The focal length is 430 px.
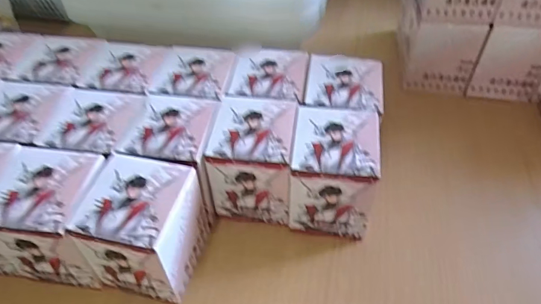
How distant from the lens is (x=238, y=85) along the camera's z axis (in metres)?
0.462

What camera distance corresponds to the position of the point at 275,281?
0.429 m

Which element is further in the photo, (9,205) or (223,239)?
(223,239)

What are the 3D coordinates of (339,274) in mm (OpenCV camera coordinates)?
(70, 125, 432)

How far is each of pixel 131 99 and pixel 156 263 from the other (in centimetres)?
18.7

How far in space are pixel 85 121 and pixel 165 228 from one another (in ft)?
0.519

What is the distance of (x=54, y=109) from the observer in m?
0.440

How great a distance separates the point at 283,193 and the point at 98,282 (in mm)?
199

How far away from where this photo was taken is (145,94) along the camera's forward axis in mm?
456

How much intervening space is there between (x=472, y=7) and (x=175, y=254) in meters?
0.453

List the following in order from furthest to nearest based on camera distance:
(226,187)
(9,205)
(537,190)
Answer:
(537,190) > (226,187) > (9,205)

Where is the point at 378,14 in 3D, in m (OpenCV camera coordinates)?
(0.195, -0.250, 0.774)

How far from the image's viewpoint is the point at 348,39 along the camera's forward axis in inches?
28.33

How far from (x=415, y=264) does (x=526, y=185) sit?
0.185 meters

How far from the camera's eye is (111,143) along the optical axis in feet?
1.337

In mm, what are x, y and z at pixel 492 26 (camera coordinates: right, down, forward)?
(280, -158, 537)

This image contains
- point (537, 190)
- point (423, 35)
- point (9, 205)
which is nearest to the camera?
point (9, 205)

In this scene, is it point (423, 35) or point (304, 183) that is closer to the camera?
point (304, 183)

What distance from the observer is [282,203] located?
439 mm

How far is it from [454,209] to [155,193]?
1.094 ft

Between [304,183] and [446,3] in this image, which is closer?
[304,183]

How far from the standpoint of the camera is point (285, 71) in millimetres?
476

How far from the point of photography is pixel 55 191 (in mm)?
367
